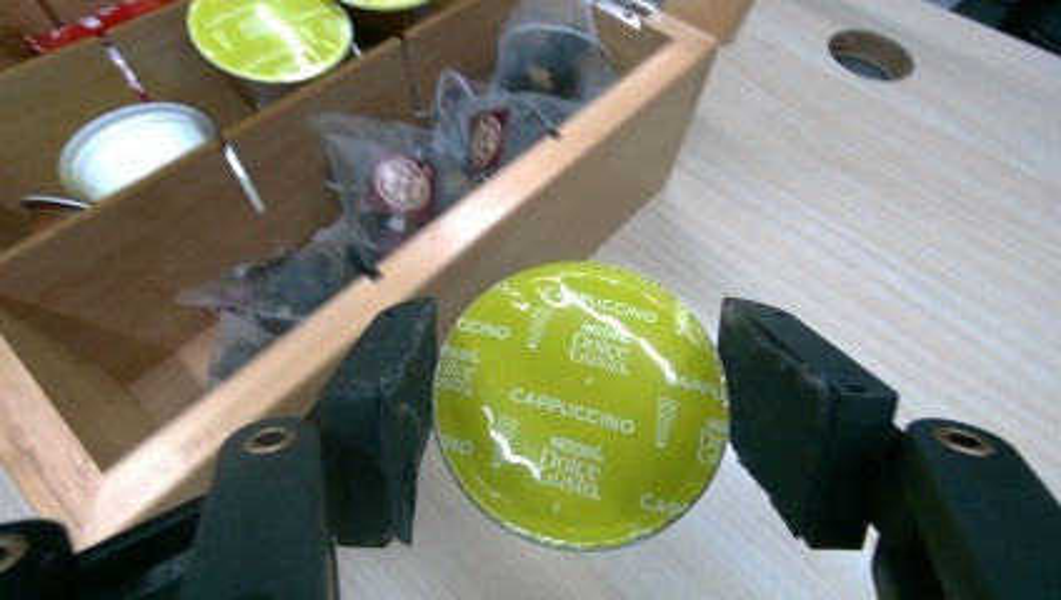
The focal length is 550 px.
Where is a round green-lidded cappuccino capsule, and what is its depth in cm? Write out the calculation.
Location: (584, 406)
Opposite edges: (436, 406), (726, 406)
Size in the image = 726 - 436 = 290 px
True size ~ 4.4 cm
Depth = focal length * true size / size in the image = 550 * 4.4 / 290 = 8.3 cm
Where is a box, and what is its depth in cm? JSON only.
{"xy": [108, 363], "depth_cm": 17.2}
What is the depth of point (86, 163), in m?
0.179
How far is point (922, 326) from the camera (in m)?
0.223
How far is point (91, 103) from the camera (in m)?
0.185
